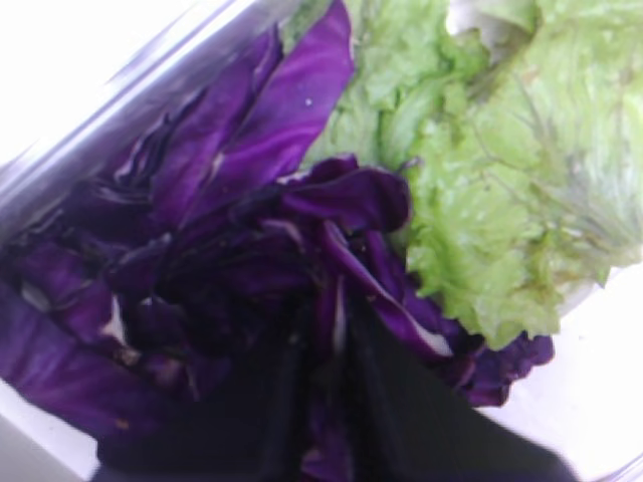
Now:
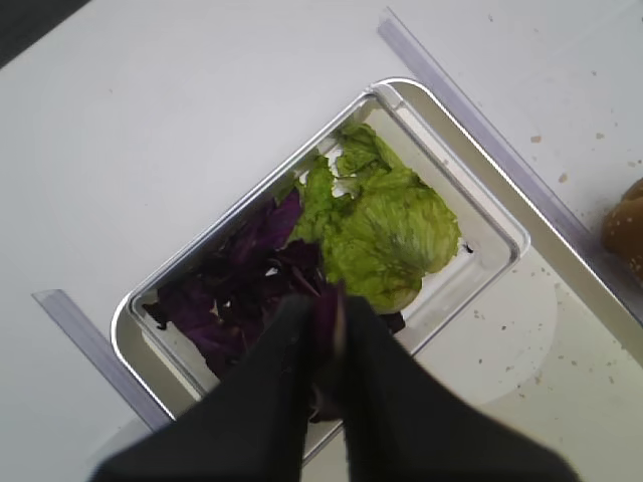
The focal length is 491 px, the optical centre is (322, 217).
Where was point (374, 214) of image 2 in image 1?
[548, 96]
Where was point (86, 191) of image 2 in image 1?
out of view
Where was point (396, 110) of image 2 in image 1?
out of view
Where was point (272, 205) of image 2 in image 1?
[273, 48]
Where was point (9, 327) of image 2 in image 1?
out of view
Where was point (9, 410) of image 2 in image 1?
out of view
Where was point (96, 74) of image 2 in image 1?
out of view
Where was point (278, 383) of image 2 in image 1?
on the gripper
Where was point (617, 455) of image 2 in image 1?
out of view
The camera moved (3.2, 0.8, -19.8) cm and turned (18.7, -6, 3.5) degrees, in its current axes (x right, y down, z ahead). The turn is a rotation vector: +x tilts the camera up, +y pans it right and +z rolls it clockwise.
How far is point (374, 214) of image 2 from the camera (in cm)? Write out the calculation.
In image 1: (548, 96)
Lens distortion: small
Without the rotation = (548, 96) rotated by (-18.7, 6, -3.5) degrees = (602, 241)
Disparity in x = 602 - 374 = 228 px
Pixels from centre = 602 - 322 = 280 px
Depth = (focal length * move right - pixels from centre * move ahead) / disparity = (491 * 3.2 - 280 * (-19.8)) / 228 = (1571.2 - (-5544)) / 228 = 7115.2 / 228 = 31.2 cm
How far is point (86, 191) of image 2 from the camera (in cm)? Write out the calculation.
In image 1: out of view, so can't triangulate
Depth by eye: about 32.1 cm
